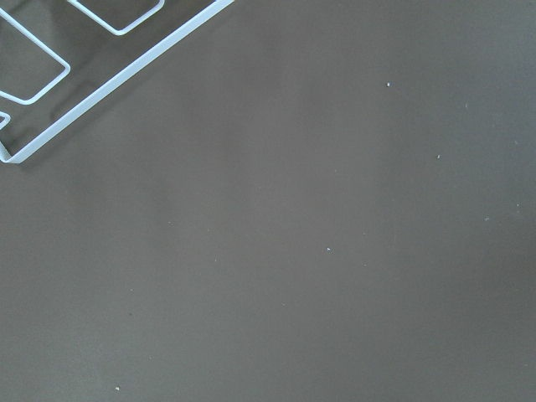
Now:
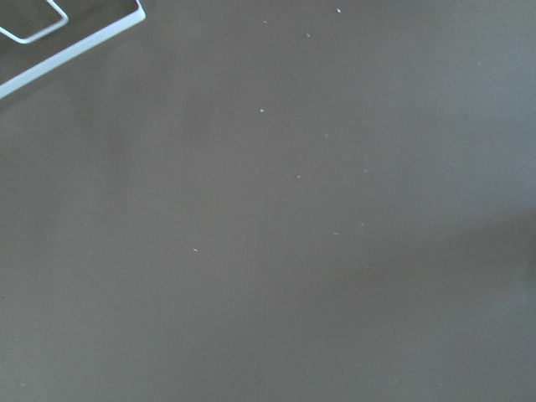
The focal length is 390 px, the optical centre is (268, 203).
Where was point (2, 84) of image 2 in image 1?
[101, 83]
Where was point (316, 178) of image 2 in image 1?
[460, 156]
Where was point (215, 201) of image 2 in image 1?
[344, 192]
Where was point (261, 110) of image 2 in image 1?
[388, 84]
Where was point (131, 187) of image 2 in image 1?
[249, 184]
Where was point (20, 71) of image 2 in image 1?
[118, 67]
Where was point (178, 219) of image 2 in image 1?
[304, 216]
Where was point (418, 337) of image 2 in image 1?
out of view
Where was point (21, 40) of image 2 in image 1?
[117, 31]
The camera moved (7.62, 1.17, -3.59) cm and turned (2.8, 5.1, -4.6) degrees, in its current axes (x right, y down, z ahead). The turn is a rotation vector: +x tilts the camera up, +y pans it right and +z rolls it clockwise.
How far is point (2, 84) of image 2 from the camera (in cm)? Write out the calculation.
Same point in image 1: (101, 83)
Lens distortion: small
With the camera's turn undone = (101, 83) rotated by (-2.8, -5.1, 4.6) degrees = (71, 84)
Parallax in x = 71 - 2 = 69 px
Pixels from centre = 71 - 268 = -197 px
Depth = (focal length × move right - pixels from centre × move ahead) / parallax = (390 × 7.62 - (-197) × (-3.59)) / 69 = (2971.8 - 707.23) / 69 = 2264.57 / 69 = 32.8 cm
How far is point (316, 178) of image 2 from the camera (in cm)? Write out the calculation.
Same point in image 1: (460, 156)
Lens distortion: small
With the camera's turn undone = (460, 156) rotated by (-2.8, -5.1, 4.6) degrees = (420, 190)
Parallax in x = 420 - 316 = 104 px
Pixels from centre = 420 - 268 = 152 px
Depth = (focal length × move right - pixels from centre × move ahead) / parallax = (390 × 7.62 - 152 × (-3.59)) / 104 = (2971.8 - (-545.68)) / 104 = 3517.48 / 104 = 33.8 cm
